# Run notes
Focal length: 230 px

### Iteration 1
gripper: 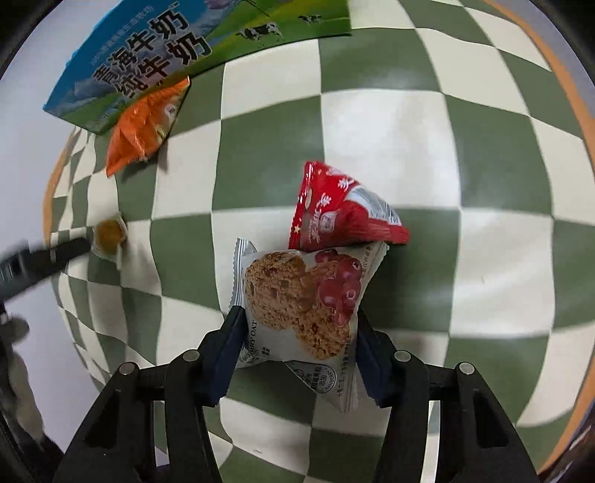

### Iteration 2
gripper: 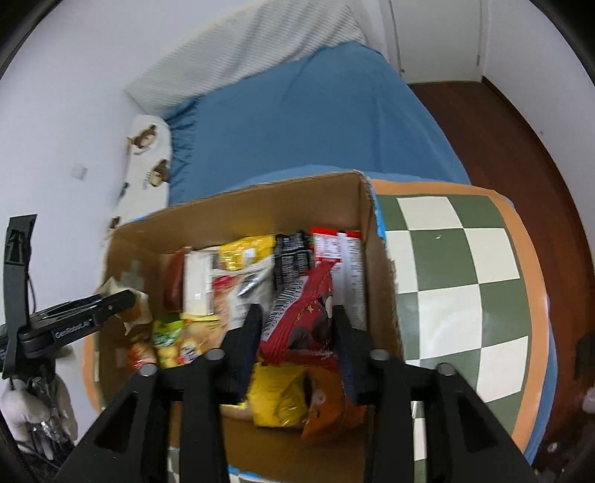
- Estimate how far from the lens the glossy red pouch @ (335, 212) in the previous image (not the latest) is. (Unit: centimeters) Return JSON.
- {"result_cm": 9.9}
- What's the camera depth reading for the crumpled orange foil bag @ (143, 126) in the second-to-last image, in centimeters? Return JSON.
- {"result_cm": 14.7}
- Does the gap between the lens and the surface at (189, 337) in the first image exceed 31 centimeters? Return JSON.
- {"result": false}
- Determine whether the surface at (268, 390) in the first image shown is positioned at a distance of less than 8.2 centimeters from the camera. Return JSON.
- {"result": false}
